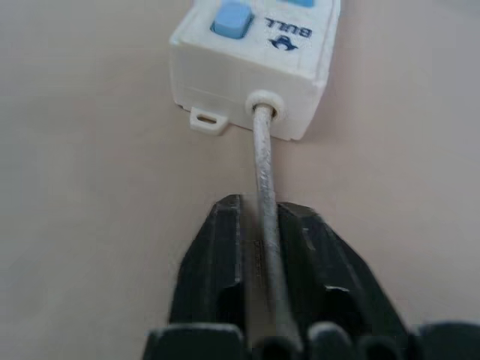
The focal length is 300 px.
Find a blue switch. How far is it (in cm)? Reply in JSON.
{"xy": [230, 17], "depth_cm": 10.9}
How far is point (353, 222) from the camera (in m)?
0.12
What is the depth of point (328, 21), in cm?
12.8
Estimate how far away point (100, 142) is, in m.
0.13
